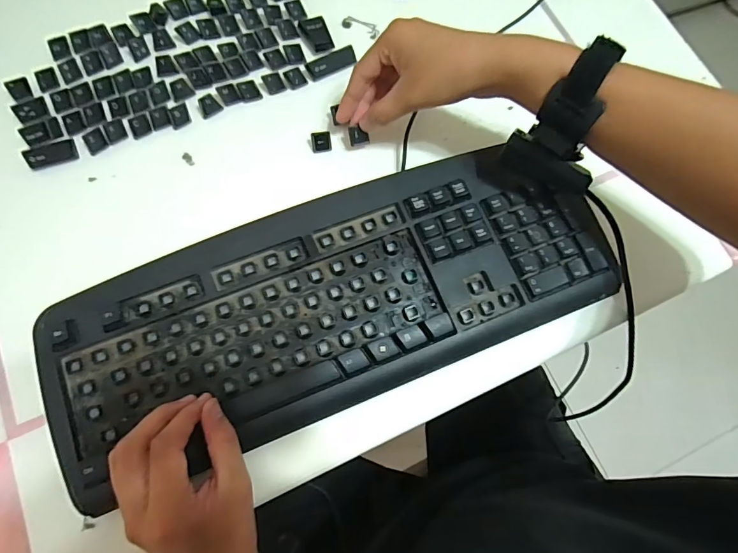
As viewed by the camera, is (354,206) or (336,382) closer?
(336,382)

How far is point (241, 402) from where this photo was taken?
306mm

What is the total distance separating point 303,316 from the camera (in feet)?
1.084

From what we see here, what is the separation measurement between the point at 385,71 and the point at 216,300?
0.767 ft

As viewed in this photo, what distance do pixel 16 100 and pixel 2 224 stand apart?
12.2cm

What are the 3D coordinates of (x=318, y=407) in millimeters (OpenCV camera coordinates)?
(-37, 97, 309)

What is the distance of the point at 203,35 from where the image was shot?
411 millimetres

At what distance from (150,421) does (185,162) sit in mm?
226

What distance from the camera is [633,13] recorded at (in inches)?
17.60

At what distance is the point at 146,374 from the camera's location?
31.1 centimetres

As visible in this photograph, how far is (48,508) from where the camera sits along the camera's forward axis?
304mm

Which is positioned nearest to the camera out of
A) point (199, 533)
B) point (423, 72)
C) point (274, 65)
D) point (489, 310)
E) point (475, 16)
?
point (199, 533)

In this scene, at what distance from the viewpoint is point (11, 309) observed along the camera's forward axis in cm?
33.8

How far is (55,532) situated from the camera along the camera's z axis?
0.299 metres

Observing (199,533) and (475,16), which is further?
(475,16)

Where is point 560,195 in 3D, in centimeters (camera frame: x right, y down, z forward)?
(16.2, -6.9, 35.5)

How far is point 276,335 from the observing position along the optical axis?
1.071 feet

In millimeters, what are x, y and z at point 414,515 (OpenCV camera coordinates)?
(38, 202, 354)

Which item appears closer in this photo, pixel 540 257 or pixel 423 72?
pixel 423 72

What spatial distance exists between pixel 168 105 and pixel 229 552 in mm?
365

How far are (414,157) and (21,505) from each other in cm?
40.3

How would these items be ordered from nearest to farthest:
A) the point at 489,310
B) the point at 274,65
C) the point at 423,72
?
the point at 423,72, the point at 489,310, the point at 274,65

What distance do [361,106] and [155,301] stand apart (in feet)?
0.775
